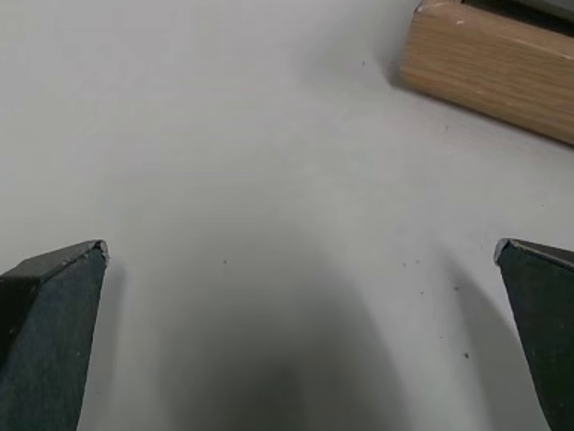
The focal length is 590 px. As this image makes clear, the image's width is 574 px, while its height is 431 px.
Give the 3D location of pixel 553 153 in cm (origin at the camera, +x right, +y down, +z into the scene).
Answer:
(7.0, -1.6, 16.0)

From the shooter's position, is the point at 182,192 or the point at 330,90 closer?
the point at 182,192

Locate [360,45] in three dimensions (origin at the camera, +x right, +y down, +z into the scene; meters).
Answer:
(0.022, -0.052, 0.184)

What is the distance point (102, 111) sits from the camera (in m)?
0.152

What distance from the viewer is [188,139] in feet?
0.484

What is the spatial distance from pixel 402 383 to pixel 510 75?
86mm

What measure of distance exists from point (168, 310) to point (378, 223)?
0.169 feet

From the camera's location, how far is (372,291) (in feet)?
0.403

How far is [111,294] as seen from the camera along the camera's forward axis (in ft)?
0.378

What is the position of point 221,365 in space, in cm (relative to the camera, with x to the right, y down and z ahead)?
(-1.2, 2.8, 10.7)

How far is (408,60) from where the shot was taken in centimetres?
16.2

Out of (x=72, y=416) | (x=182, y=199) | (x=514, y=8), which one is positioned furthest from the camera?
(x=514, y=8)

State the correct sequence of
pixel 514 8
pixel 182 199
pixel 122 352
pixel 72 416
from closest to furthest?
pixel 72 416, pixel 122 352, pixel 182 199, pixel 514 8

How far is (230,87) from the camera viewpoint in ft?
0.537

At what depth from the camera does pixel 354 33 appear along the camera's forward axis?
0.188m

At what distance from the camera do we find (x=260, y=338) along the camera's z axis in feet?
0.369

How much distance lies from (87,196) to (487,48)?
103 millimetres

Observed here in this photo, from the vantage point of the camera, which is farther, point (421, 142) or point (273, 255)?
point (421, 142)

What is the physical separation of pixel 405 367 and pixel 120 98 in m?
0.100

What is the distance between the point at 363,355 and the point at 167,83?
0.093 metres

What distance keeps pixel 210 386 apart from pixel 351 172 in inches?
2.57

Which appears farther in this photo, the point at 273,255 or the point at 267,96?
the point at 267,96

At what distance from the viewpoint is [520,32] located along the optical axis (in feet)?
0.485
